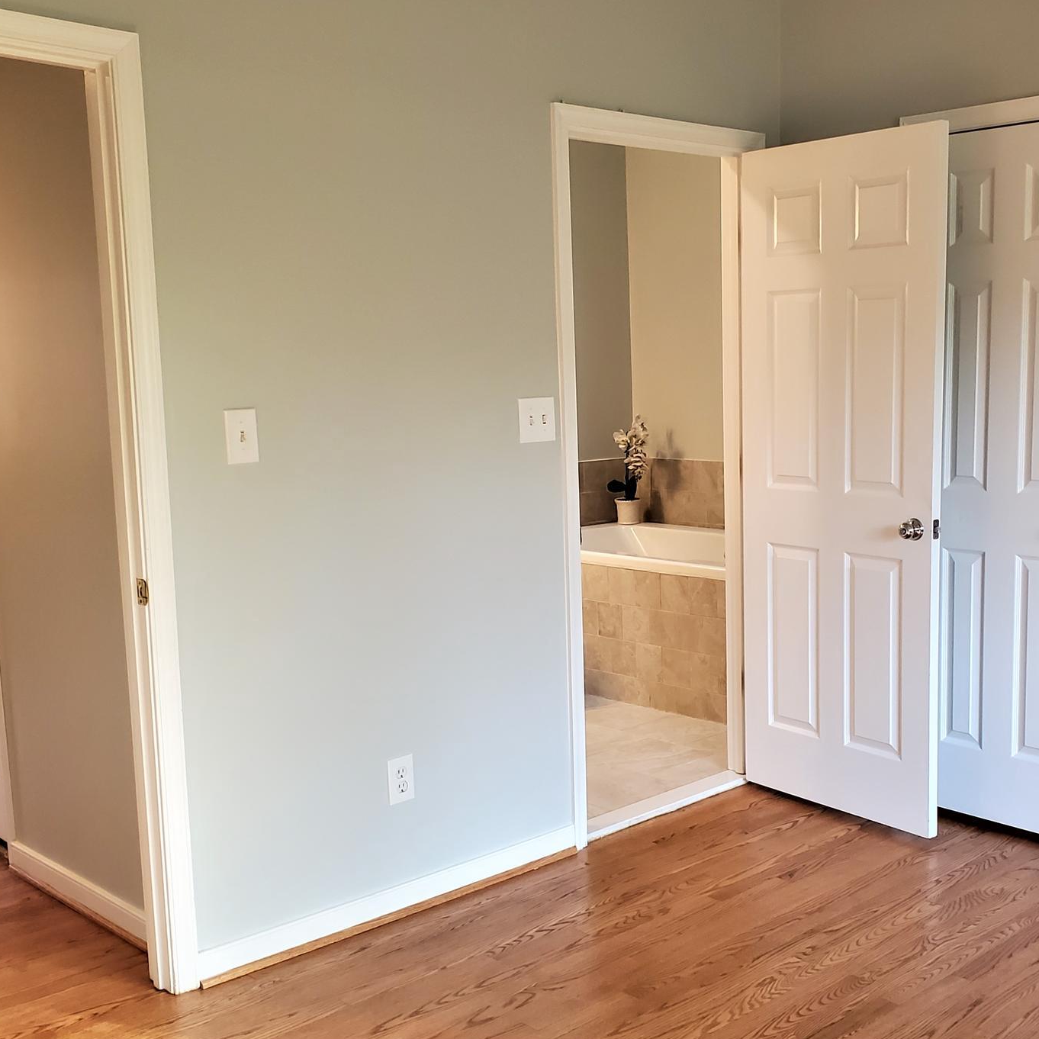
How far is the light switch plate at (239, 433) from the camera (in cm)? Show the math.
Opposite edges: (239, 408), (243, 464)
Real size ≈ 12.7 cm
Size in pixels = sqrt((243 - 239)^2 + (464 - 408)^2) = 56 px
Focal length ≈ 1170 px
Depth = focal length * real size / size in pixels = 1170 * 12.7 / 56 = 265.3 cm
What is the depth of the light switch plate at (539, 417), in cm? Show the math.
Opposite edges: (536, 397), (536, 443)
Real size ≈ 12.4 cm
Size in pixels = 443 - 397 = 46 px
Depth = focal length * real size / size in pixels = 1170 * 12.4 / 46 = 315.4 cm
